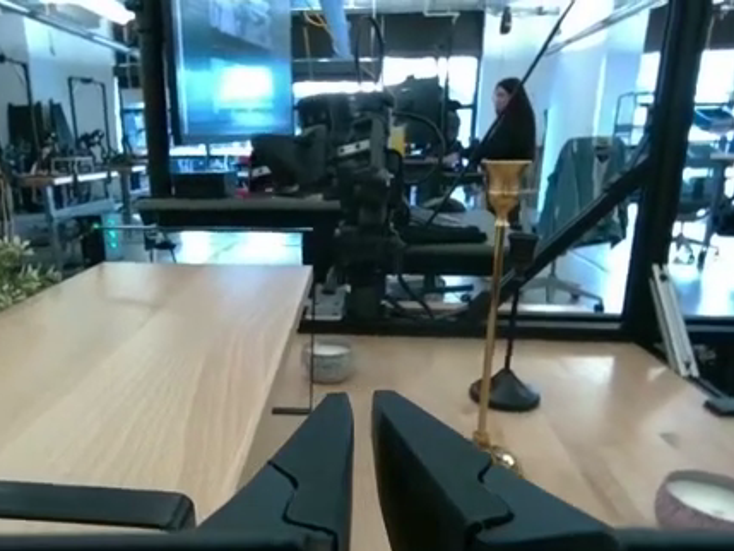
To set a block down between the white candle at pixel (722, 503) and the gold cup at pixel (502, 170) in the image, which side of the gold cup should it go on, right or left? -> right
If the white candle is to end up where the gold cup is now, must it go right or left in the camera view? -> left
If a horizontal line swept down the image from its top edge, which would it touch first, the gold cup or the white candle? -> the gold cup
